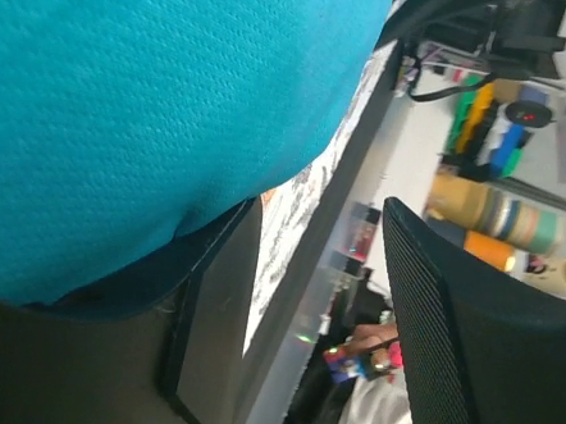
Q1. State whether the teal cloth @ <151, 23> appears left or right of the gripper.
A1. left

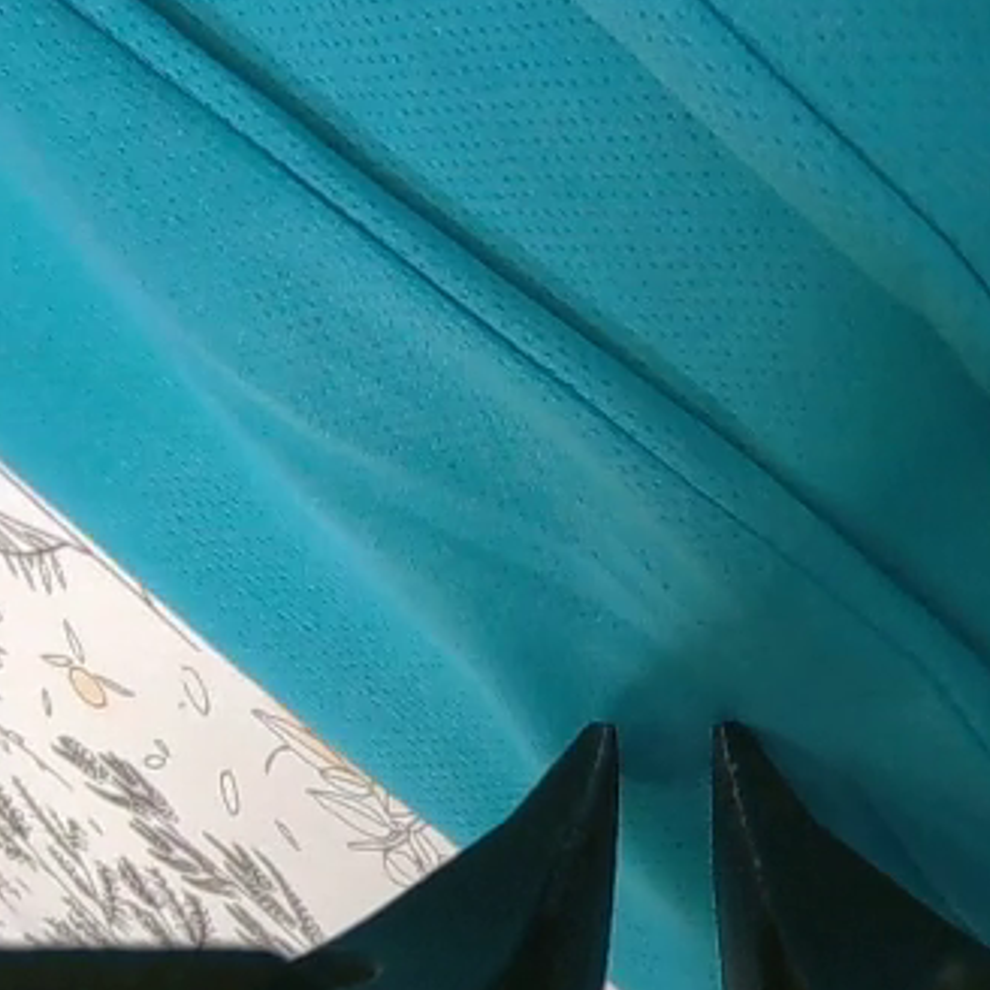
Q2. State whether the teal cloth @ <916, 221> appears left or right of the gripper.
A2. right

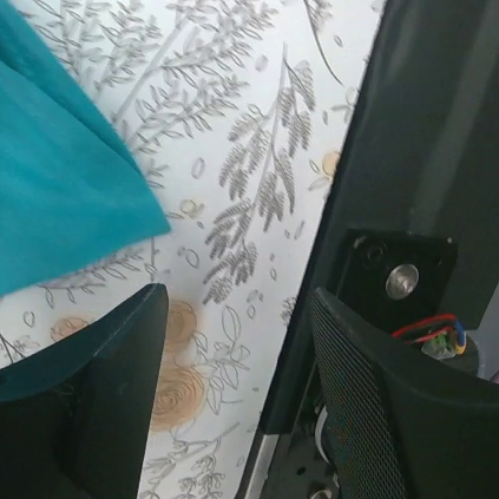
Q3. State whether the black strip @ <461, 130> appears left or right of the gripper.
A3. right

